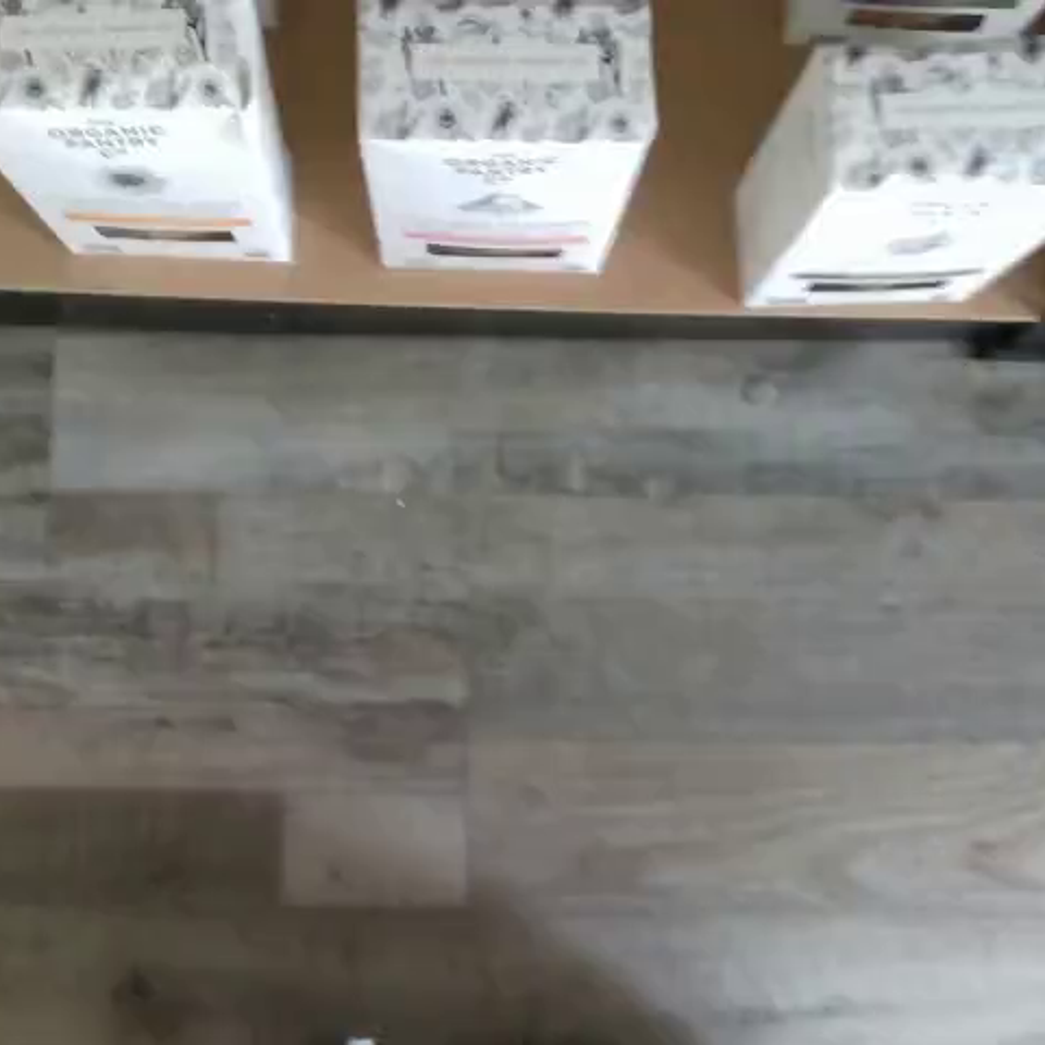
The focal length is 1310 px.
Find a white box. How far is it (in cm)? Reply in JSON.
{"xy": [506, 114], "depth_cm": 54.1}
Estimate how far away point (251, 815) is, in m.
0.757
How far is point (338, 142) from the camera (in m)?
0.725
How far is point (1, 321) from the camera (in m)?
0.783
